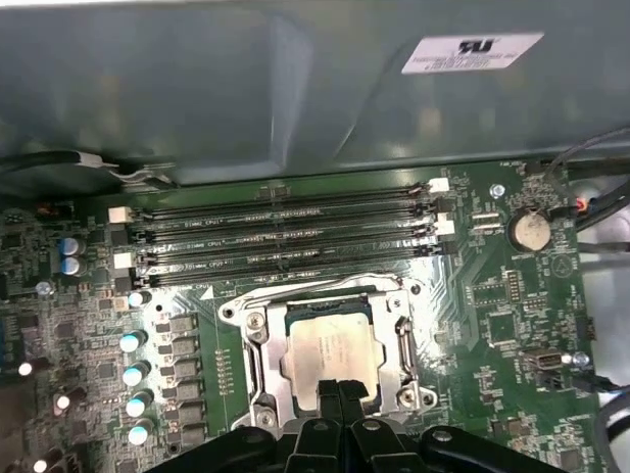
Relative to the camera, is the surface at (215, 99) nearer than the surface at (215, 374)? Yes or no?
Yes
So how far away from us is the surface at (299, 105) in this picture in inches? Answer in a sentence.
The surface at (299, 105) appears at a camera distance of 4.8 in.
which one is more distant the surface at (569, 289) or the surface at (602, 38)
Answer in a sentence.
Comparing the surface at (569, 289) with the surface at (602, 38), the object at greater depth is the surface at (569, 289).
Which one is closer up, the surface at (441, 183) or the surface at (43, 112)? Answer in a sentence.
Between the surface at (43, 112) and the surface at (441, 183), the nearer to the camera turns out to be the surface at (43, 112).
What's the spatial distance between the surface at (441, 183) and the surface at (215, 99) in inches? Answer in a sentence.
The 3D distance between the surface at (441, 183) and the surface at (215, 99) comes to 4.7 in.
